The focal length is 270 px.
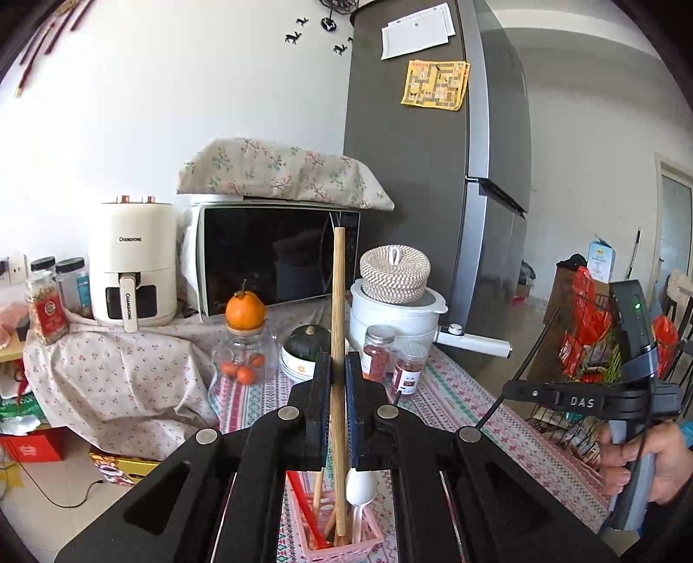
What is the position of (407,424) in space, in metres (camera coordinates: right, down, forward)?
(0.020, 0.039, 0.071)

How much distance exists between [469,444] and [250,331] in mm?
505

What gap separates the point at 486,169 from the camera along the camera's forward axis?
24.20 inches

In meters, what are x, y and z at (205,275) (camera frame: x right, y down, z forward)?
(-0.288, -0.036, 0.521)

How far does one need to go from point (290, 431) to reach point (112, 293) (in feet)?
1.973

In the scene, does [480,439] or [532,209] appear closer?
[480,439]

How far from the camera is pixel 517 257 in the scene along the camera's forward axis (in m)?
1.147

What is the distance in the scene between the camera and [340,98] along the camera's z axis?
0.949m

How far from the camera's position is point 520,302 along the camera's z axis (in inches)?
93.67

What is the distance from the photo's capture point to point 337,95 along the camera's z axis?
0.937 metres

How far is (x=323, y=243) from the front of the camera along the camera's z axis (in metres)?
0.722

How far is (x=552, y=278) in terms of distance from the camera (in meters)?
2.233

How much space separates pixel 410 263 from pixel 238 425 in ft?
1.641

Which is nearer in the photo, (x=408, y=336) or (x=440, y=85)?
(x=408, y=336)

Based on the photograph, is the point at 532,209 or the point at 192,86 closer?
the point at 192,86

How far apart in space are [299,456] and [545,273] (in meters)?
3.226

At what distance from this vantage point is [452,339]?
0.615 meters

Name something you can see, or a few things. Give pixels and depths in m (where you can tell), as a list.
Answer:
- wooden chopstick [338, 329]: 0.134 m
- white spoon [358, 487]: 0.201 m
- red utensil [303, 498]: 0.210 m
- pink basket [342, 546]
